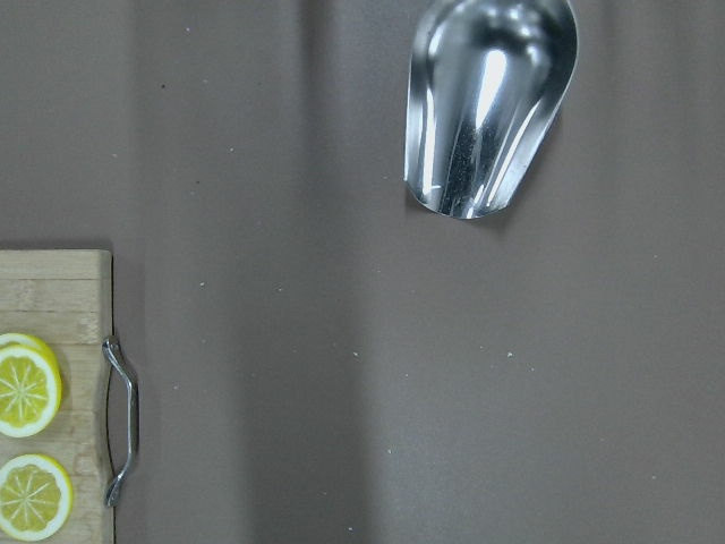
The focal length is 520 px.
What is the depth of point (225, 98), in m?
0.369
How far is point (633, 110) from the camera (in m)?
0.344
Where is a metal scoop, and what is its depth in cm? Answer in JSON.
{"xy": [489, 102], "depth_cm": 32.7}
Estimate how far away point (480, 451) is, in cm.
35.3
